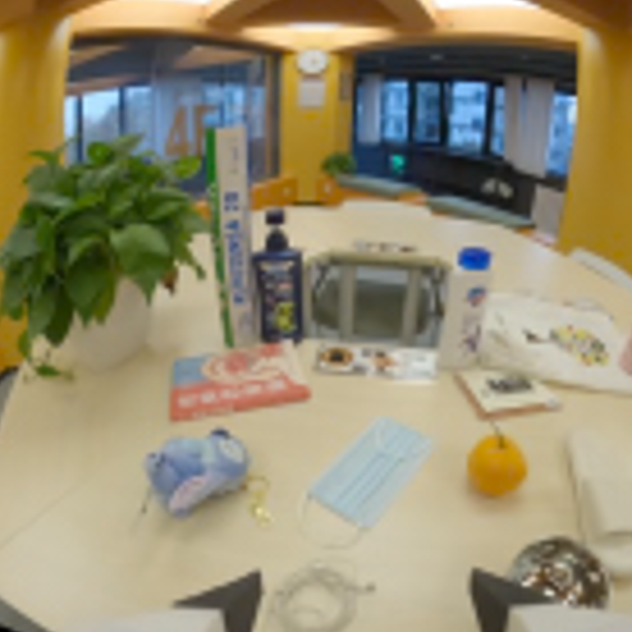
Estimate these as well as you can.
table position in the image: [98, 487]
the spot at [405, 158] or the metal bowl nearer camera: metal bowl
